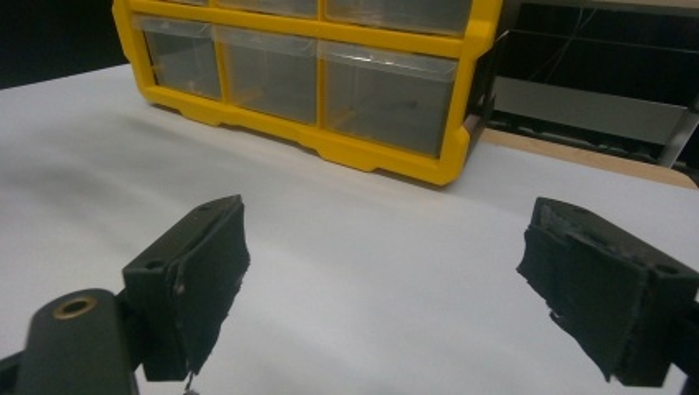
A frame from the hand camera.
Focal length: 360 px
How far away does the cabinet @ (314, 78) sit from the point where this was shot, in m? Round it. Approximately 0.32 meters.
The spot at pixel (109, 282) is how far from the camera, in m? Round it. Approximately 0.21 meters.
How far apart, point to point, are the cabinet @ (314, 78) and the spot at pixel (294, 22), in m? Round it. Approximately 0.05 meters.
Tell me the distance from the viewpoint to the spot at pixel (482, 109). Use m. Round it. Approximately 0.33 meters.
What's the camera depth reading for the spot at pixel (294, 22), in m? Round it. Approximately 0.30 meters.
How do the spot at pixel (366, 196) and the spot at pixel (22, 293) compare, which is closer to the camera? The spot at pixel (22, 293).
